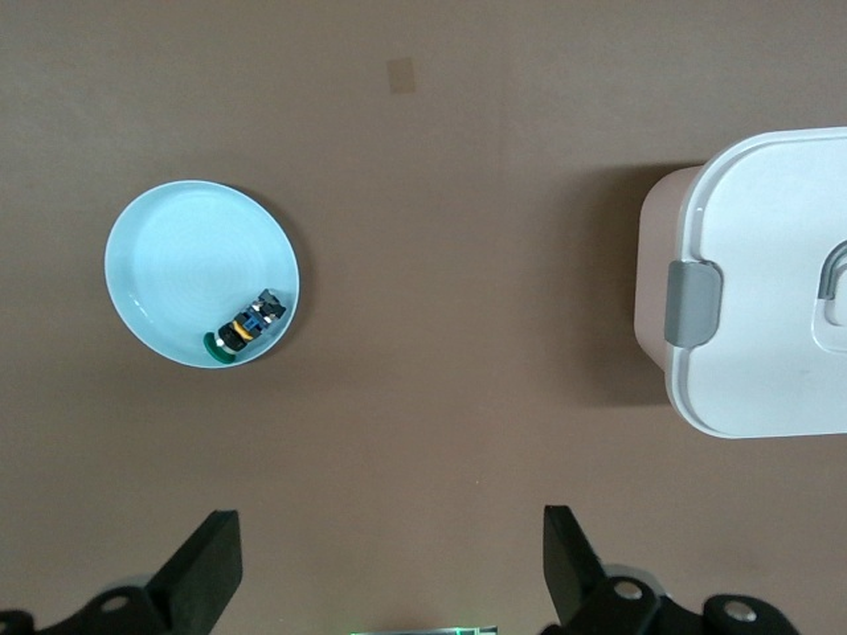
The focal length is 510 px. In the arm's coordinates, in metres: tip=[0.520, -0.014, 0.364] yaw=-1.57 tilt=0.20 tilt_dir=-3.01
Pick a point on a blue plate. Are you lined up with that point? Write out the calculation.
Blue plate: at (195, 250)
Where the gripper would land: (407, 280)
Offset right in the picture ≈ -0.208 m
Offset up in the picture ≈ 0.036 m
Picture right, in the arm's axes = (cos(yaw), sin(yaw)) = (cos(-1.57), sin(-1.57)) = (0.001, -1.000)
Picture up, in the arm's axes = (-sin(yaw), cos(yaw)) = (1.000, 0.001)
Move = offset right × picture right + offset up × picture up = -0.208 × (0.001, -1.000) + 0.036 × (1.000, 0.001) = (0.036, 0.208) m
New position = tip + move = (0.520, -0.014) + (0.036, 0.208) = (0.556, 0.194) m
Distance to move = √(0.036² + 0.208²) = 0.211 m
Lined up (within 0.02 m)? 0.211 ≥ 0.02, so no
